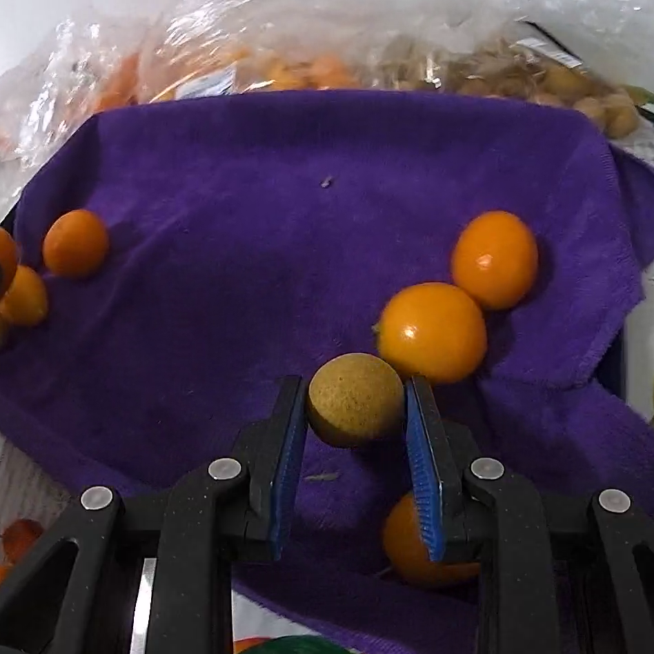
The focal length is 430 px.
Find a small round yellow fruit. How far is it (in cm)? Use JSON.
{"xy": [356, 394], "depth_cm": 10.4}
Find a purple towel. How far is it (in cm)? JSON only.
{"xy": [268, 223], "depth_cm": 19.9}
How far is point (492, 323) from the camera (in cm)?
14.6
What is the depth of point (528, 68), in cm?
20.2
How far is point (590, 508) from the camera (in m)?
0.06
